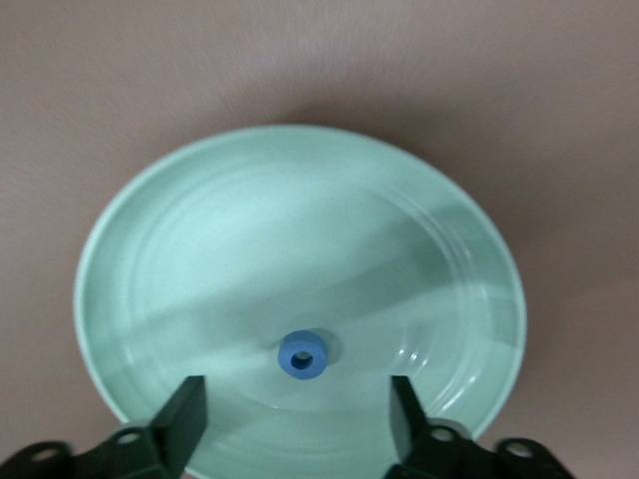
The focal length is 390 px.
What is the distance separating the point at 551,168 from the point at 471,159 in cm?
3.5

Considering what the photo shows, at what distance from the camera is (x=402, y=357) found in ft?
0.643

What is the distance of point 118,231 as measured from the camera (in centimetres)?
15.8

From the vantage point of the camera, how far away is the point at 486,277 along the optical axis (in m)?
0.164

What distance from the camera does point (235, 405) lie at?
0.687 feet

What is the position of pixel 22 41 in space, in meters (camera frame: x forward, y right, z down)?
(0.153, -0.119, -0.080)

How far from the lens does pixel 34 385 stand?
0.715 ft

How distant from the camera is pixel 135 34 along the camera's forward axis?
150 millimetres

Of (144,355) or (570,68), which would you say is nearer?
(570,68)

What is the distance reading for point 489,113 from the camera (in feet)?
0.517

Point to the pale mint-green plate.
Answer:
(251,221)

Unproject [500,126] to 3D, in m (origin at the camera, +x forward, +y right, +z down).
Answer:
(0.159, 0.074, -0.049)

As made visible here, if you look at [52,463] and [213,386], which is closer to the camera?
[52,463]

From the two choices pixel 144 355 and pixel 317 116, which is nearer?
pixel 317 116

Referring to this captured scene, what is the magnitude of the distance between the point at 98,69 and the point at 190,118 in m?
0.040

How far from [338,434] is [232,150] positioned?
16.2cm

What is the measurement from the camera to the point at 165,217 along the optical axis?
0.548 feet

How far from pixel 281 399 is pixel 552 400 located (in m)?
0.149
